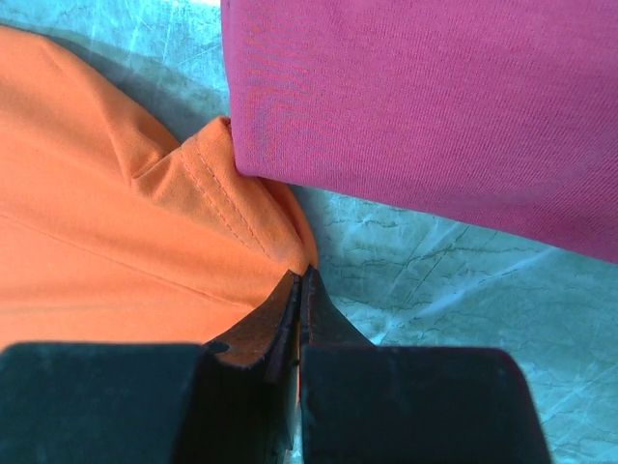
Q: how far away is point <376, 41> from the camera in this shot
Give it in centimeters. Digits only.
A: 8.2
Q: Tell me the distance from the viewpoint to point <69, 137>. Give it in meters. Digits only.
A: 0.158
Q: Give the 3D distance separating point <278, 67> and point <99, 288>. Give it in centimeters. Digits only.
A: 16.6
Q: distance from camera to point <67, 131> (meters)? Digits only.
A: 0.158
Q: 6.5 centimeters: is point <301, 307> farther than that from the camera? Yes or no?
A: Yes
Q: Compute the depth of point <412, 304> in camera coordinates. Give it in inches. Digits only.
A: 5.6
